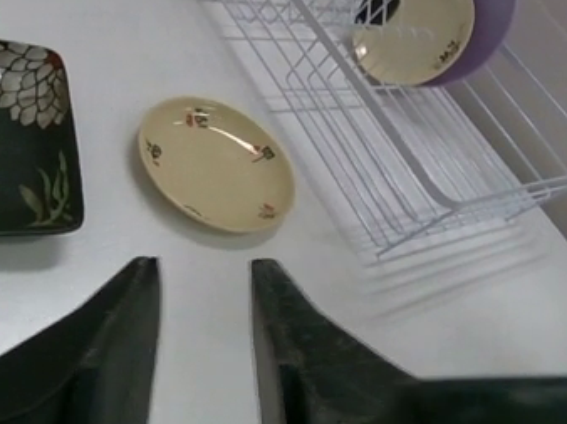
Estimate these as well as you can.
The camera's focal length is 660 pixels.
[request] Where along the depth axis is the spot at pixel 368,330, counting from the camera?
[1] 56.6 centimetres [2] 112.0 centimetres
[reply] [1]
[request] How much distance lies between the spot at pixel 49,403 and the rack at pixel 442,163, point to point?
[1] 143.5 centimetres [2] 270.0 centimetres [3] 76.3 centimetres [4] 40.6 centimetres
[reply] [3]
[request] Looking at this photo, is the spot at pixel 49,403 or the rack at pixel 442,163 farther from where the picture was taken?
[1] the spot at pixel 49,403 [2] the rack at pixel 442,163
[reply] [2]
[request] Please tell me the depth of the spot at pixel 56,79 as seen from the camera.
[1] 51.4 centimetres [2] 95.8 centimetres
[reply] [1]
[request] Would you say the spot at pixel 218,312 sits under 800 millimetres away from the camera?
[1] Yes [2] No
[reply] [1]
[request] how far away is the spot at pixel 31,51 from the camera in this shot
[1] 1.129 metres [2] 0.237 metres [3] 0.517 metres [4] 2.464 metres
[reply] [3]
